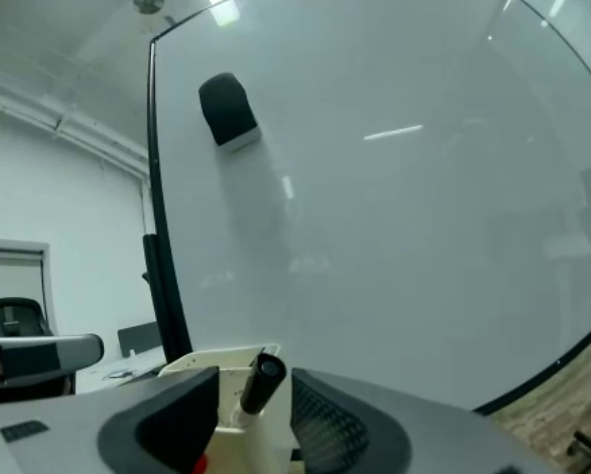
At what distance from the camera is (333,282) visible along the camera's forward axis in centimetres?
20.1

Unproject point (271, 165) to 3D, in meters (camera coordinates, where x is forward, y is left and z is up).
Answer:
(0.232, 0.025, 0.083)

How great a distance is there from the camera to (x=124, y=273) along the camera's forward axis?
5.153 ft

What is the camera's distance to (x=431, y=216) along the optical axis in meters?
0.202

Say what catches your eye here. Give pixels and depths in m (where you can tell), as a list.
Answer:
- white tray (244, 458): 0.086 m
- whiteboard marker (265, 381)

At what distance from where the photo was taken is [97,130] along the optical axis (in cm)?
125.9

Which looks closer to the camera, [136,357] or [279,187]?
[279,187]

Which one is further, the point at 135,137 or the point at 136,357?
the point at 135,137

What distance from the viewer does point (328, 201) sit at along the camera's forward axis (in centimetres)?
21.7

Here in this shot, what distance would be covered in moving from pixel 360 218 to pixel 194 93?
12.30 inches

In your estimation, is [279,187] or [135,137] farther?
[135,137]

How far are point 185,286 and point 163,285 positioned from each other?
0.033 metres

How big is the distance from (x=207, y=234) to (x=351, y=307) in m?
0.180

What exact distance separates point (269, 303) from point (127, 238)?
233.9cm

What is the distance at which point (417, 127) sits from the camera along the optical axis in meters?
0.221

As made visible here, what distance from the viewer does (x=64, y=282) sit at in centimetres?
92.7

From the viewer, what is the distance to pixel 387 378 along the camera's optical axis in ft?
0.577

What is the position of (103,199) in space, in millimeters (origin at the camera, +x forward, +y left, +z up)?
(1550, 1943, 478)
